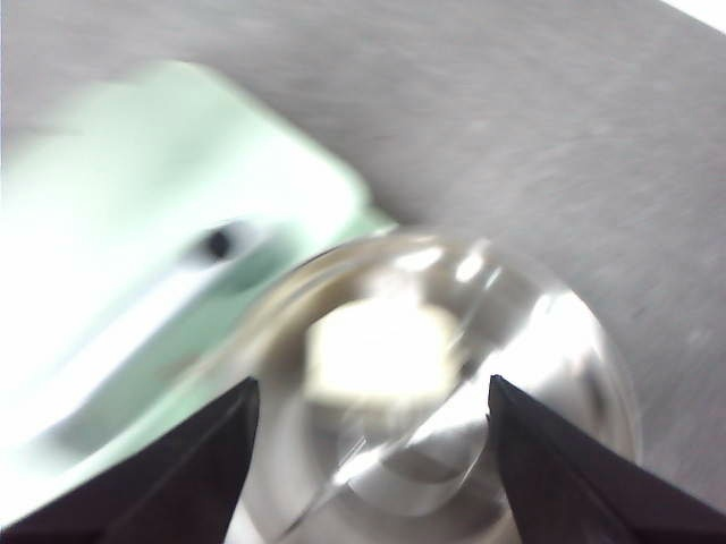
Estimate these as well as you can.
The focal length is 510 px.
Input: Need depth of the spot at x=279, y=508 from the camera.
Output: 199 millimeters.
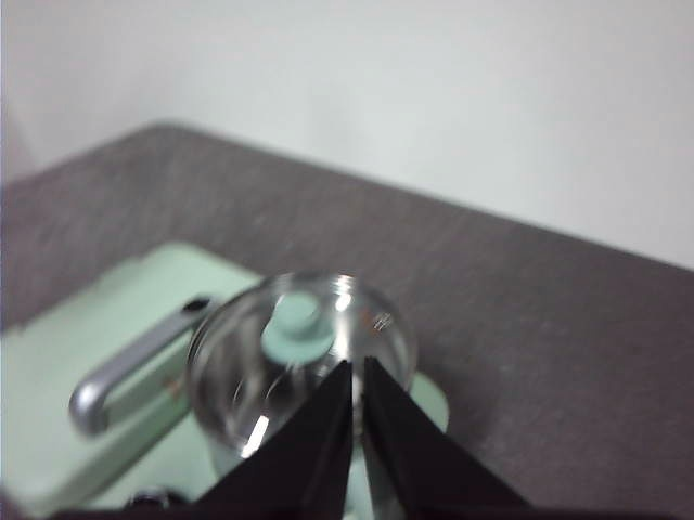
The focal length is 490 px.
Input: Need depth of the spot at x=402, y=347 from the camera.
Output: 343 millimeters.
